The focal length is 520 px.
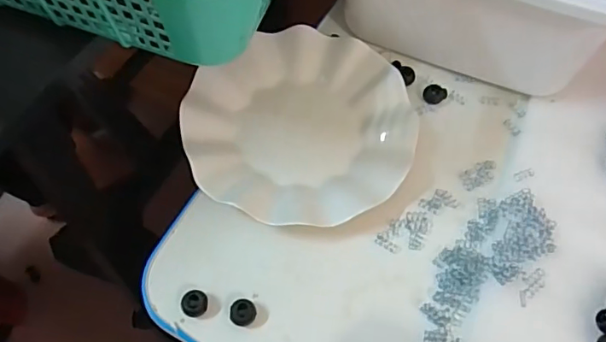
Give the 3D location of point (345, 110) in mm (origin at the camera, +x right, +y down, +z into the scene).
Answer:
(36, -51, 440)

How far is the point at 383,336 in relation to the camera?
0.354m

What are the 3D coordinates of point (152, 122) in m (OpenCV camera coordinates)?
(-0.156, -0.050, 0.534)

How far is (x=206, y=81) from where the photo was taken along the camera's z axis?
1.403ft

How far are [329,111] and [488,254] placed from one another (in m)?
0.171

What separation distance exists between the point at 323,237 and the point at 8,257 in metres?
0.950

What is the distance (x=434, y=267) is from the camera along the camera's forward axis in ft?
1.243

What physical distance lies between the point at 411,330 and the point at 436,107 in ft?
0.644

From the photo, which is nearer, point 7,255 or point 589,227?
point 589,227

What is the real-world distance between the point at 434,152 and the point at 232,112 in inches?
6.71

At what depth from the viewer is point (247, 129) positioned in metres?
0.423

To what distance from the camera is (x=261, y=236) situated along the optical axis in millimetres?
380

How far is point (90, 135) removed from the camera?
0.493m

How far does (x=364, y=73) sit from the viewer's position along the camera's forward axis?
17.60 inches

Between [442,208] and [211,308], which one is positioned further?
[442,208]

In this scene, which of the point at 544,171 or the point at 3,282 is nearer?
the point at 544,171

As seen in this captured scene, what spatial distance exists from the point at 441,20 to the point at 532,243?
18.8cm

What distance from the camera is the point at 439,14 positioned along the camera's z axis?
0.416 meters

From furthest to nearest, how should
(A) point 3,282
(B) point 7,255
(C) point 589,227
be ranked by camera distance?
1. (B) point 7,255
2. (A) point 3,282
3. (C) point 589,227

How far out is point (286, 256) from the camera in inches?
14.77

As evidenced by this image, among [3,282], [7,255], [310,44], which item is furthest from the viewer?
[7,255]

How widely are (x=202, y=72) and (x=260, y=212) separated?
13.6cm

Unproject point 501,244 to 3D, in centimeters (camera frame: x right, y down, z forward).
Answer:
(14.7, 5.5, 38.1)
